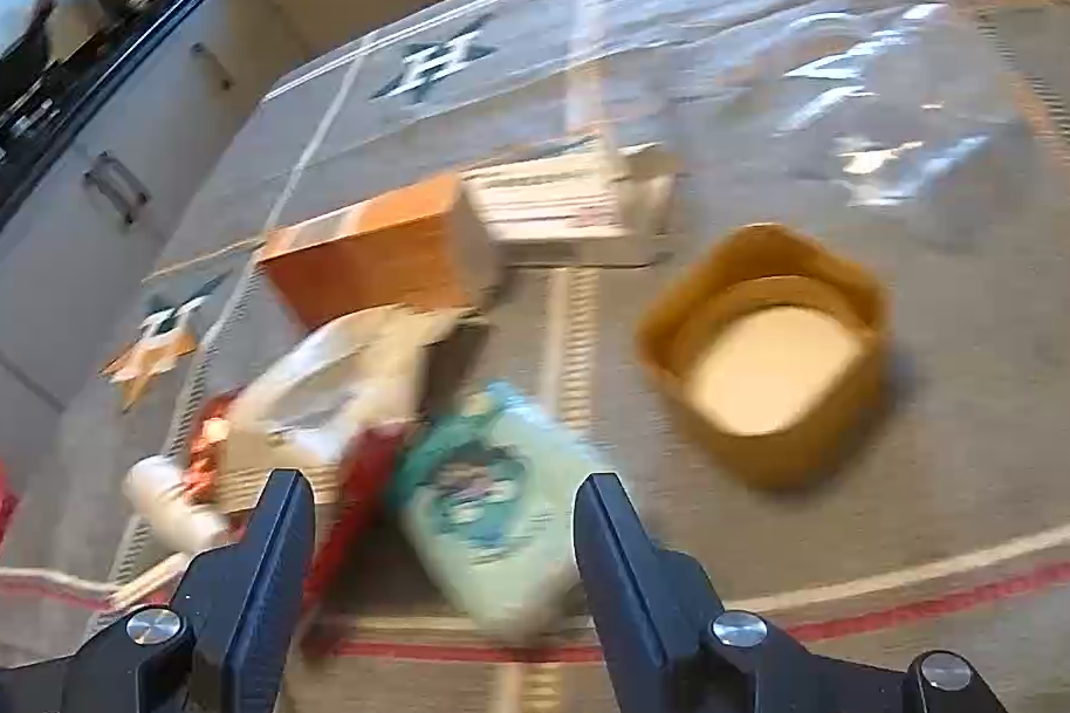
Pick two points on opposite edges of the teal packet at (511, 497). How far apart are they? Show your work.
Physical span ≈ 6.1 cm
Edge pixels: (440, 591), (567, 425)
Apparent span = √((567 − 440)² + (591 − 425)²) = 209 px
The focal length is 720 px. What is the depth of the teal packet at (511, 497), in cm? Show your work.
Depth = focal length × physical span ÷ apparent span = 720 × 6.1 ÷ 209 = 21.0 cm
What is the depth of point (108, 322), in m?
1.126
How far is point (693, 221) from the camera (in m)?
0.265
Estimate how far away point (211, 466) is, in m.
0.251
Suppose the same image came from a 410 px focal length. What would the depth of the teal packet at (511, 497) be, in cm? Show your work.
Depth = focal length × physical span ÷ apparent span = 410 × 6.1 ÷ 209 = 12.0 cm
